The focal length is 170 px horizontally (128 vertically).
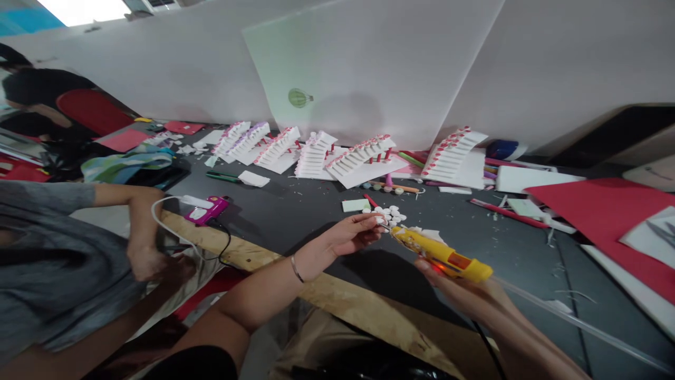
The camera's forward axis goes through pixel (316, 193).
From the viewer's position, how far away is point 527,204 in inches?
13.80

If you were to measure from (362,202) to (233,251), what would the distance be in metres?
0.34

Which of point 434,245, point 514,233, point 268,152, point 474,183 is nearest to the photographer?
point 434,245

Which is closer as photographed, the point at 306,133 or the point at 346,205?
the point at 346,205

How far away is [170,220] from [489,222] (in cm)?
78.0

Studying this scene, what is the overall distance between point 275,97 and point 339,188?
419 millimetres

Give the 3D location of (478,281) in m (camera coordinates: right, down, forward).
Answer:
(0.170, 0.123, 0.174)

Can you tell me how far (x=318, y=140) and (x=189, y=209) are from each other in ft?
1.50

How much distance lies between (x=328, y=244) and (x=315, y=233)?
0.279 feet

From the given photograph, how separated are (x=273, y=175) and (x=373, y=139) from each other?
0.32 metres

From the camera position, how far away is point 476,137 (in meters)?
0.39

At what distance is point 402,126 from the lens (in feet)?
1.40

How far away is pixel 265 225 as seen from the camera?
1.325 feet

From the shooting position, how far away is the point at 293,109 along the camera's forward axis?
51.3 centimetres

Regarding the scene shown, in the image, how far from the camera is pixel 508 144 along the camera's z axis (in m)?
0.41

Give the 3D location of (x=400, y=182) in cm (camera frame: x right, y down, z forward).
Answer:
(22.2, -3.7, 43.8)

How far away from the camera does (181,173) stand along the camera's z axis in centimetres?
59.5

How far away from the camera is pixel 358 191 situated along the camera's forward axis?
1.416 ft

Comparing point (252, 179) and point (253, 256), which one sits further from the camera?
point (252, 179)

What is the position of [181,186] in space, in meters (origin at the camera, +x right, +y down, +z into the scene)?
(-0.448, -0.029, 0.549)

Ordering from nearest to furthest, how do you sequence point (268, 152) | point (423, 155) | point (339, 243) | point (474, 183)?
point (339, 243)
point (474, 183)
point (423, 155)
point (268, 152)

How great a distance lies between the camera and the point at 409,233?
0.715 feet
